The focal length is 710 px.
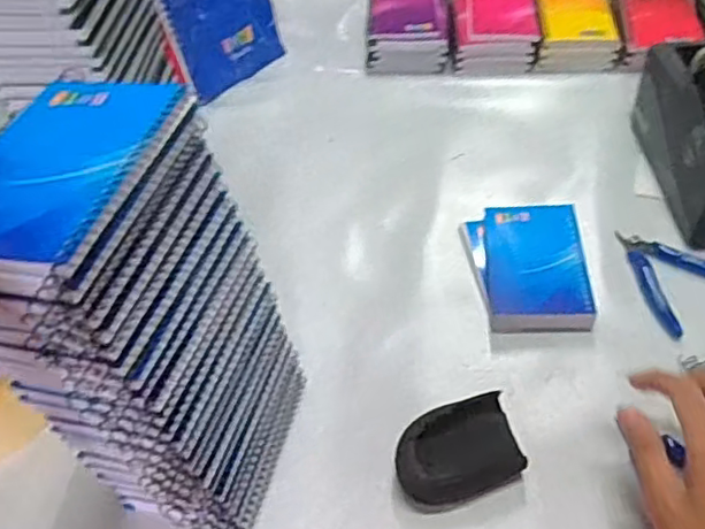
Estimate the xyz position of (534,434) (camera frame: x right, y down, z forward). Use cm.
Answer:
(13.0, 12.2, 49.4)

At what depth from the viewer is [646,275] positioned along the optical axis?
1.894 feet

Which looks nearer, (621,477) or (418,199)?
(621,477)

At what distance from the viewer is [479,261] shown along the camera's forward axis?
0.613 m

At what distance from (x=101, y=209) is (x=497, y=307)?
357 millimetres

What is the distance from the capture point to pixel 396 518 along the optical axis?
46.2 centimetres

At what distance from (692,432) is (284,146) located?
0.490m

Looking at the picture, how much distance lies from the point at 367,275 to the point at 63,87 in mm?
312

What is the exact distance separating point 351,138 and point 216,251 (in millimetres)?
388

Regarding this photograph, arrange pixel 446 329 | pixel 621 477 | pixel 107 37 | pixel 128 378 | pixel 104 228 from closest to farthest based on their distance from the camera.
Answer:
pixel 104 228
pixel 128 378
pixel 621 477
pixel 107 37
pixel 446 329

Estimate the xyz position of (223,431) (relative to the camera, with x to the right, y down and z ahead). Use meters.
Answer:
(-0.077, 0.102, 0.430)

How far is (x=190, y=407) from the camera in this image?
391 millimetres

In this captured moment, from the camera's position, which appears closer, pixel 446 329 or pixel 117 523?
pixel 117 523

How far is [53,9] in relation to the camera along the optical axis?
0.468 meters

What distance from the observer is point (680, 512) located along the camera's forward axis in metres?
0.381

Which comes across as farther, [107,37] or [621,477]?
[107,37]

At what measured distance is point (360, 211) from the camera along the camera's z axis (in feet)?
2.295

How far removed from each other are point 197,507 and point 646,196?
1.567 feet

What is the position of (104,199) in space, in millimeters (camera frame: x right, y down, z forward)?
(-105, -27, 308)

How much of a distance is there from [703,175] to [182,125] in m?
0.447

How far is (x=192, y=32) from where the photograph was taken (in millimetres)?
770

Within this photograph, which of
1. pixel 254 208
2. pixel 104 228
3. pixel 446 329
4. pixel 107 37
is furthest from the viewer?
pixel 254 208

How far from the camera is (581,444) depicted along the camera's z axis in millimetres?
484
